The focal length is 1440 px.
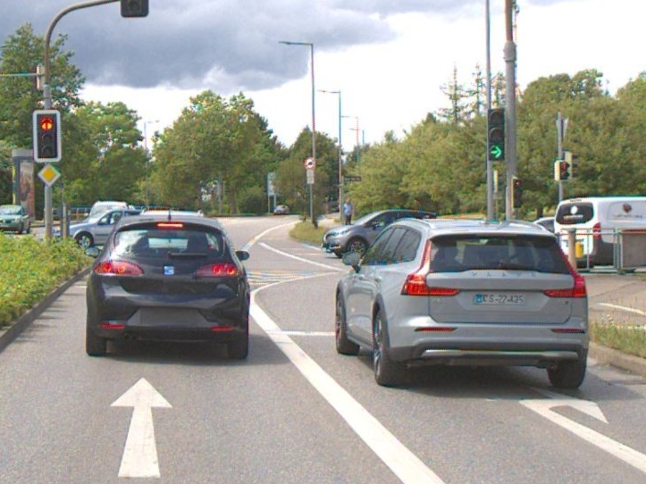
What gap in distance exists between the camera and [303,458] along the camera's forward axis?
928 cm

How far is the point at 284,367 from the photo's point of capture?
48.2ft

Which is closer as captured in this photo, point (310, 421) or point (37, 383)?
point (310, 421)

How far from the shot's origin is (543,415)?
11567 mm

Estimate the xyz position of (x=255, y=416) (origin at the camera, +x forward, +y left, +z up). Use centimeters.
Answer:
(1114, 52, -128)

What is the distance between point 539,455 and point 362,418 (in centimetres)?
178

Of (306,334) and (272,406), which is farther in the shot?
(306,334)

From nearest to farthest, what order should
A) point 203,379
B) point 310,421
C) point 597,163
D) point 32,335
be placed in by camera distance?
point 310,421 < point 203,379 < point 32,335 < point 597,163

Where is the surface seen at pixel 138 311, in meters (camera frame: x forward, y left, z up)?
(14.33, 1.83, -0.66)

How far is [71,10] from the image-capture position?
32471 millimetres

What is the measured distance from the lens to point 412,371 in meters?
12.8

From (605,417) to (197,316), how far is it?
14.8ft

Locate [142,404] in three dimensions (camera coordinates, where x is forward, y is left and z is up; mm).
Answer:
(11601, 1459, -1250)

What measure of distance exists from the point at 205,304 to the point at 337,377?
1.52 m

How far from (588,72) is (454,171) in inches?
421

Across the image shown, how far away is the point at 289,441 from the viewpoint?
9900mm

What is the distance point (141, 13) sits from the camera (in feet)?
105

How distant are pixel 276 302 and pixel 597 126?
39.8 meters

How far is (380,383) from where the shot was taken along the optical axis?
1332 centimetres

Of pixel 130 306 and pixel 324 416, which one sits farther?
pixel 130 306

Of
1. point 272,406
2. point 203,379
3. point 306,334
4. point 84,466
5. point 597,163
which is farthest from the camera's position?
point 597,163

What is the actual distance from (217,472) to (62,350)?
772 cm

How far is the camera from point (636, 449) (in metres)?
9.91
